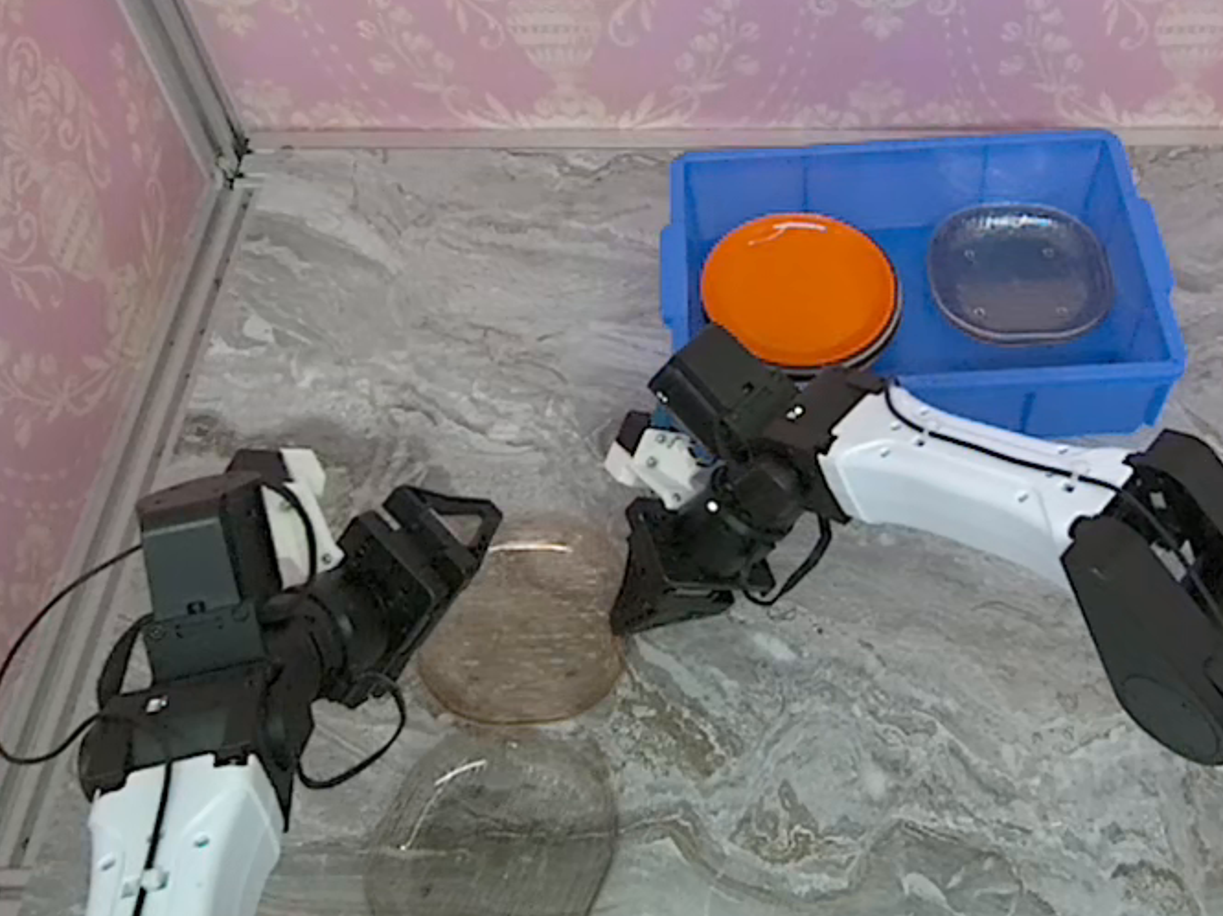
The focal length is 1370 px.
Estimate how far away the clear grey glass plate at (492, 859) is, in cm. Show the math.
True size ≈ 15.4 cm
Opposite edges: (368, 859), (617, 859)
Size in pixels = 617 − 368 = 249 px
Depth = focal length × true size ÷ size in pixels = 1370 × 15.4 ÷ 249 = 84.7 cm
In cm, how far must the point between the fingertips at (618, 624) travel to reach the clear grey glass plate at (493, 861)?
16.6
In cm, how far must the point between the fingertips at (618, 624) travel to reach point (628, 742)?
8.0
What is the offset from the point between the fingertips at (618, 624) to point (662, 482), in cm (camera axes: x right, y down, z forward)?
2.2, -8.5, 7.7
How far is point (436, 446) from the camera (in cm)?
103.8
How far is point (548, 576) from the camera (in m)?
0.971
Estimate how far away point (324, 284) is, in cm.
114.0
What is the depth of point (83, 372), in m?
1.063
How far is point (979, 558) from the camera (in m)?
0.973
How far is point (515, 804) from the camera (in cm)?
86.8
